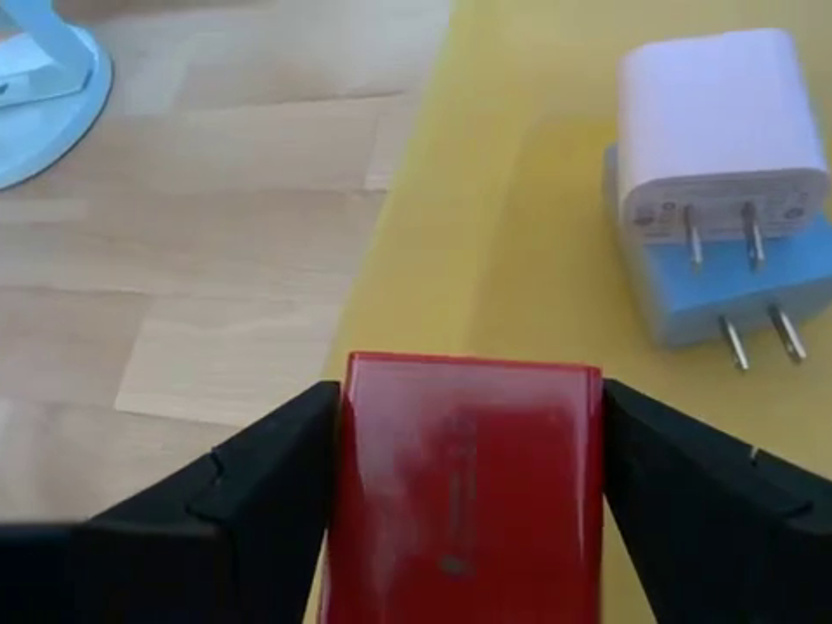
Question: Drawing a vertical line through the red plug block near <465, 529>, how many of the white plug near <723, 172> and the red plug block near <465, 529> lie strictly to its left in the picture: one or none?
A. one B. none
Answer: B.

Question: A scanner reads this picture one horizontal line at a time, beginning with the bottom line. Which of the white plug near <723, 172> or the red plug block near <465, 529> does it reach first?
A. the red plug block B. the white plug
Answer: A.

Question: Turning the image 90 degrees counterclockwise, in which half would the white plug near <723, 172> land, top or bottom?
A. top B. bottom
Answer: A.

Question: To have a horizontal scan of the image reach the red plug block near <465, 529> before the blue plug near <720, 302>, should it begin at the right or left edge?
A. left B. right
Answer: A.

Question: When laying out callouts, which side of the blue plug near <720, 302>, right or left, is farther from the gripper?
A. left B. right
Answer: B.

